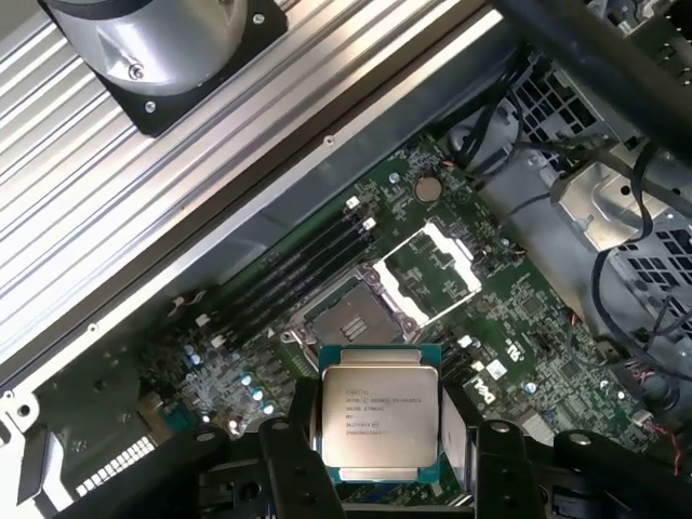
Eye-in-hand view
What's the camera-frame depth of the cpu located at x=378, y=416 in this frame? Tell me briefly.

Roughly 15.3 centimetres.

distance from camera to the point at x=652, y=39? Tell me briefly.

Depth: 25.2 centimetres.

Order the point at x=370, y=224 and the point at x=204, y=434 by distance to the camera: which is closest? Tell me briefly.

The point at x=204, y=434 is nearer the lens.

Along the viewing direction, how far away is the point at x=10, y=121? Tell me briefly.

Close to 37.4 centimetres.

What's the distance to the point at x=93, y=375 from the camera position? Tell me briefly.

The depth is 25.8 centimetres.

